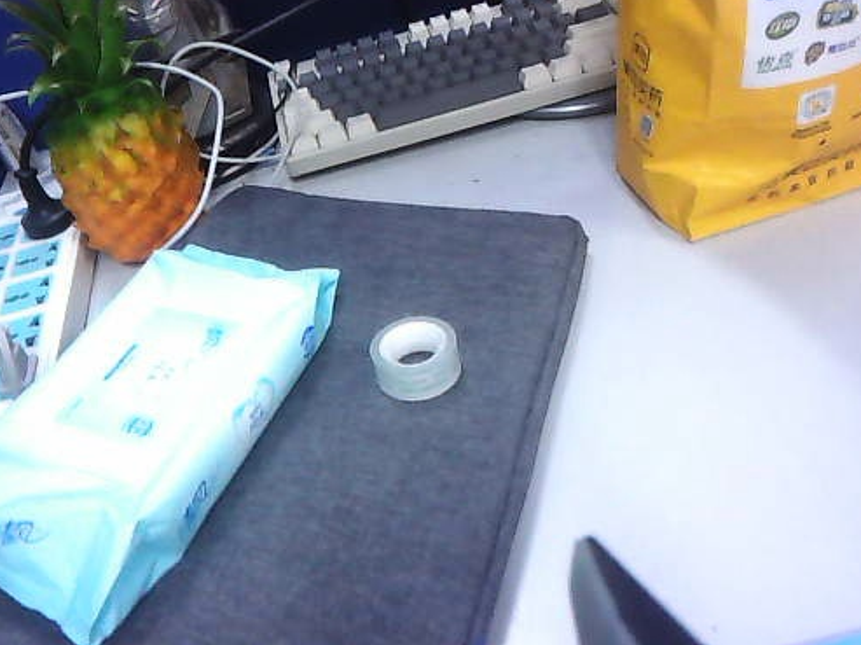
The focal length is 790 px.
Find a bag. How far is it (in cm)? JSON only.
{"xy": [81, 497], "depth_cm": 34.9}
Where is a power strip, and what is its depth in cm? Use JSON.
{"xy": [39, 278], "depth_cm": 55.9}
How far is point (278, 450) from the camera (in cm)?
40.1
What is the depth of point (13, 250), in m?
0.597
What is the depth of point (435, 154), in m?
0.634
